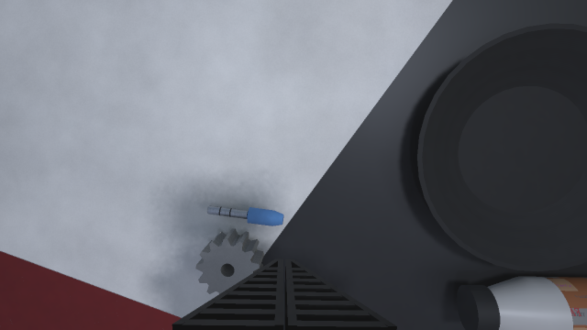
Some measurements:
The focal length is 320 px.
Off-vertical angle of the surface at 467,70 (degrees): 56°
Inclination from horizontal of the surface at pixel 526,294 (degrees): 62°
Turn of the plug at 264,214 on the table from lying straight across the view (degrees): 7°
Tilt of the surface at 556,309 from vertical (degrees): 57°
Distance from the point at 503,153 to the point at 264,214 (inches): 6.6 in
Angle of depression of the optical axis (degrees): 83°
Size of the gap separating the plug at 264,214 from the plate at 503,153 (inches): 3.7 in
